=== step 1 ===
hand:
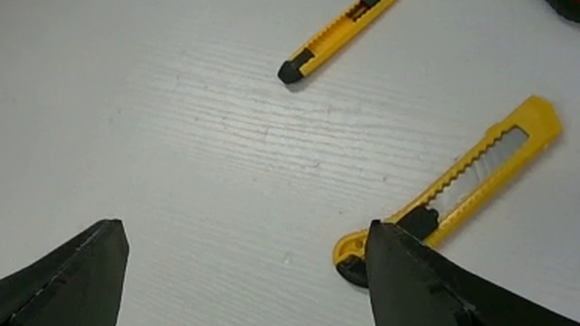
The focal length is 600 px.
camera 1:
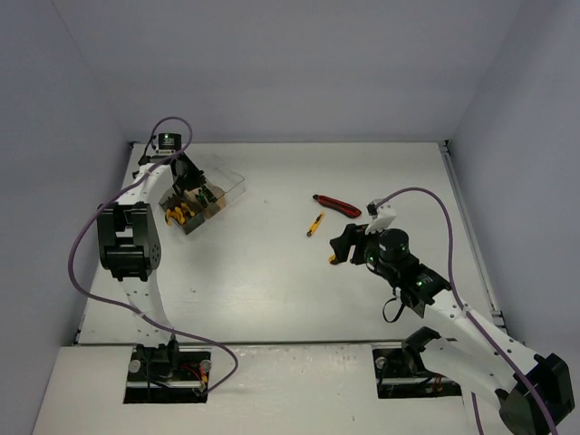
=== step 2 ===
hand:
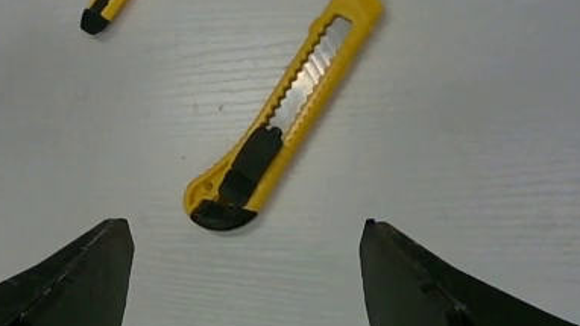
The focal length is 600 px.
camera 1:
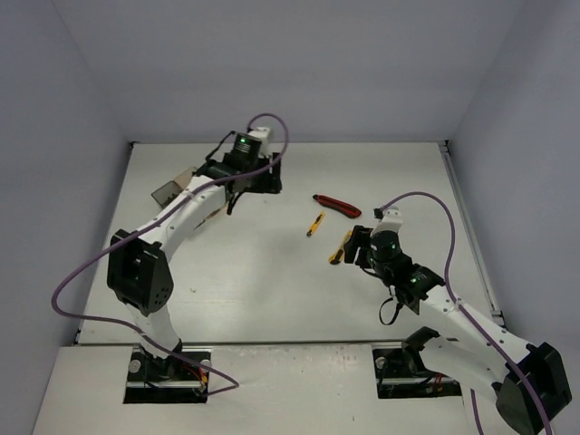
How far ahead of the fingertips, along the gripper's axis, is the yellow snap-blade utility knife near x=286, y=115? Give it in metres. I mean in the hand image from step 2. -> It's 0.101 metres.
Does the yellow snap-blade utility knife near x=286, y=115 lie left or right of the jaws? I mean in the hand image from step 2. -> I'm going with right.
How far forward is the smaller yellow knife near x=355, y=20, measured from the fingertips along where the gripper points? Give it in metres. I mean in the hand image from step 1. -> Approximately 0.189 metres.
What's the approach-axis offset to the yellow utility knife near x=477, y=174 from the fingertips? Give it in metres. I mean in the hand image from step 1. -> About 0.097 metres along the axis.
